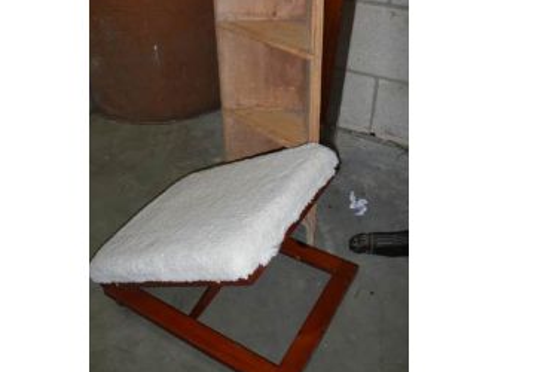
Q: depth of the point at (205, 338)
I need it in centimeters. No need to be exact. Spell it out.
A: one hundred twenty-six centimetres
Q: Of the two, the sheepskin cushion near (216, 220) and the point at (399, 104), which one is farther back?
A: the point at (399, 104)
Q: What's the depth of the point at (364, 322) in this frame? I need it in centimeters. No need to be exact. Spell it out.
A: one hundred thirty-five centimetres
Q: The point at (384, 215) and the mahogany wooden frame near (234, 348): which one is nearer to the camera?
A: the mahogany wooden frame near (234, 348)
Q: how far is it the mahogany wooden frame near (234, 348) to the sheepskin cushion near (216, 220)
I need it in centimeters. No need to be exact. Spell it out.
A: twenty-seven centimetres
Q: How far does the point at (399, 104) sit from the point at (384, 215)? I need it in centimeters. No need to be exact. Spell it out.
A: thirty-six centimetres
